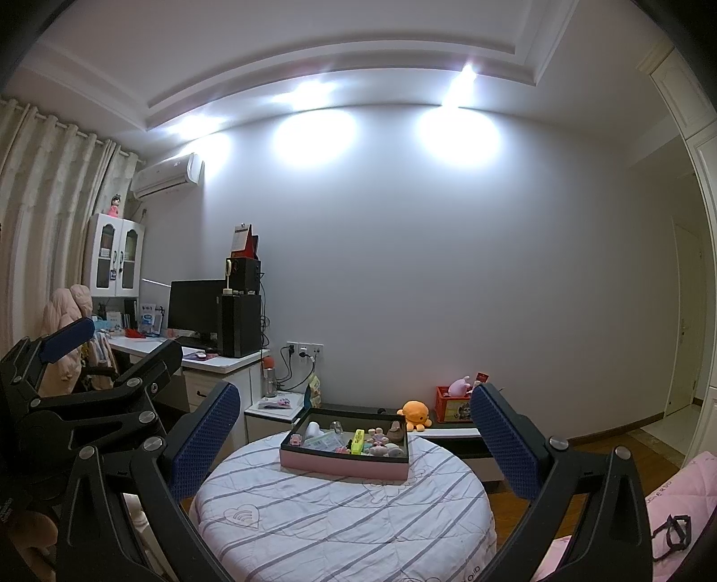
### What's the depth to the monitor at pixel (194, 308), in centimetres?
That's 171.2cm.

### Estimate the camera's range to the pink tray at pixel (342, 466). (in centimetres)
51.5cm.

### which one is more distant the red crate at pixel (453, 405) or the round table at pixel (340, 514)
The red crate is the farther one.

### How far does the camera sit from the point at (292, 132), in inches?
It's roughly 70.3in from the lens.

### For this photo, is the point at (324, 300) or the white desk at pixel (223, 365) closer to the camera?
The white desk at pixel (223, 365), I think.

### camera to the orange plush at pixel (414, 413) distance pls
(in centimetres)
About 136.8cm.

